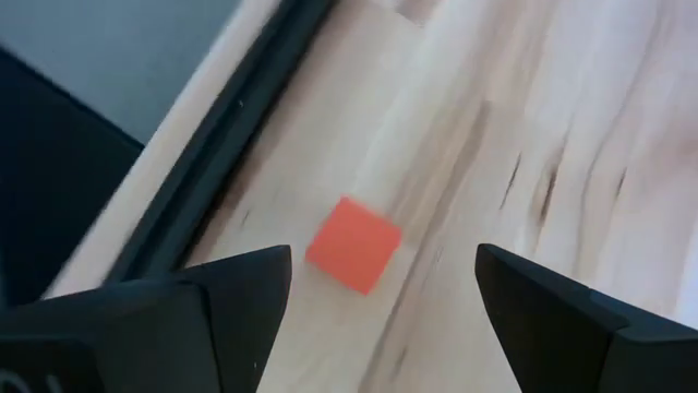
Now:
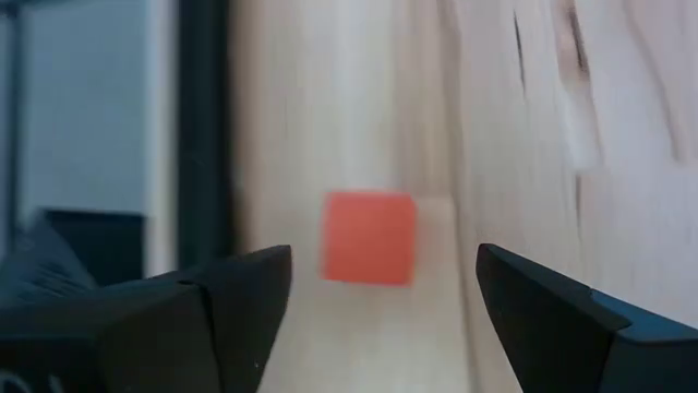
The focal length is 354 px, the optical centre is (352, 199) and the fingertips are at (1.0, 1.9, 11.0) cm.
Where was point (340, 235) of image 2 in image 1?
[335, 231]
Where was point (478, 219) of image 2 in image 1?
[427, 275]
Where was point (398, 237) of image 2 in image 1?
[378, 255]
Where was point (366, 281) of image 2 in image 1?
[340, 276]
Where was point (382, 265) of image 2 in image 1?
[358, 270]
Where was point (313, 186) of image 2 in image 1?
[322, 182]
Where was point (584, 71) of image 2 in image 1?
[542, 216]
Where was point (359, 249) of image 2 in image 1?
[347, 250]
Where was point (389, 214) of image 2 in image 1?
[384, 237]
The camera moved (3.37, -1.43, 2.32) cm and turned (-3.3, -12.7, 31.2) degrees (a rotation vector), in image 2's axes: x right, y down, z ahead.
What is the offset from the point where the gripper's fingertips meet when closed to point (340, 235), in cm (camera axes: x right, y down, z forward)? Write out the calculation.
Match in image 1: (335, 231)
Lens distortion: small
With the camera's turn undone = (335, 231) rotated by (3.3, 12.7, -31.2) degrees = (424, 195)
Shift in x = 424 - 340 = 84 px
Pixels from centre = 424 - 352 = 72 px
Depth = (focal length * move right - pixels from centre * move ahead) / shift = (354 * 3.37 - 72 * 2.32) / 84 = (1192.98 - 167.04) / 84 = 1025.94 / 84 = 12.2 cm
Right of the camera = (x - centre x) * depth / focal length = (340 - 352) * 12.2 / 354 = -0.4 cm
Down from the camera = (y - centre y) * depth / focal length = (235 - 199) * 12.2 / 354 = 1.2 cm
From the fingertips = (right, down, depth) - fingertips = (-0.4, 1.2, 12.2) - (1.0, 1.9, 11.0) = (-1.4, -0.7, 1.2) cm
Would closing now pinch that exact spot? maybe
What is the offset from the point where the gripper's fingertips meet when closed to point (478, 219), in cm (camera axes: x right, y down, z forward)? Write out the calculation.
Match in image 1: (427, 275)
Lens distortion: small
With the camera's turn undone = (427, 275) rotated by (3.3, 12.7, -31.2) degrees = (536, 185)
Shift in x = 536 - 478 = 58 px
Pixels from centre = 536 - 352 = 184 px
Depth = (focal length * move right - pixels from centre * move ahead) / shift = (354 * 3.37 - 184 * 2.32) / 58 = (1192.98 - 426.88) / 58 = 766.1 / 58 = 13.2 cm
Right of the camera = (x - centre x) * depth / focal length = (478 - 352) * 13.2 / 354 = 4.7 cm
Down from the camera = (y - centre y) * depth / focal length = (219 - 199) * 13.2 / 354 = 0.7 cm
From the fingertips = (right, down, depth) - fingertips = (4.7, 0.7, 13.2) - (1.0, 1.9, 11.0) = (3.7, -1.2, 2.2) cm
Would closing now pinch that exact spot? no
